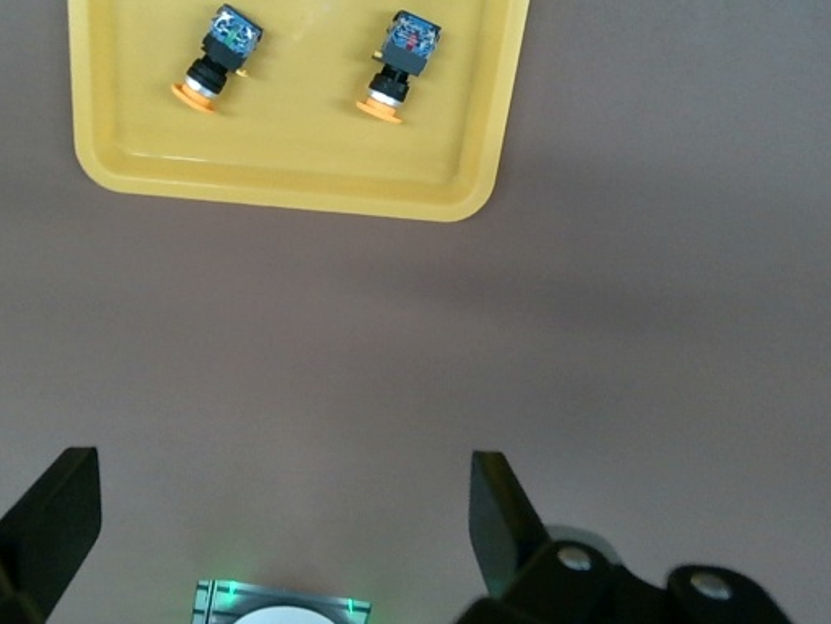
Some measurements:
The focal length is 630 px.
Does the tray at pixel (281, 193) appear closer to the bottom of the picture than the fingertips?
No.
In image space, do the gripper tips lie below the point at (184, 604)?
No.
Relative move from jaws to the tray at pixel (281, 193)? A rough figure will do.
The fingertips need to go 28 mm left, 53 mm up and 353 mm forward.
